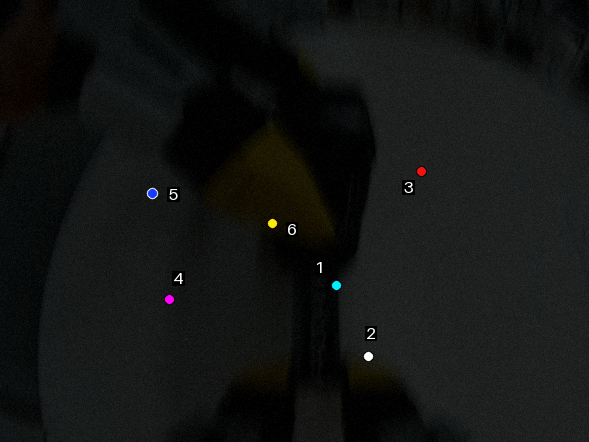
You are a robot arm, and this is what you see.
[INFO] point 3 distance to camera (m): 0.177
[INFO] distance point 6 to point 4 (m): 0.109
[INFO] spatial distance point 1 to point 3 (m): 0.122
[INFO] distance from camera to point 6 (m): 0.086
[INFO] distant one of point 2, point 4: point 4
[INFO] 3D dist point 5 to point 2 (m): 0.211
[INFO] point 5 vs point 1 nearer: point 1
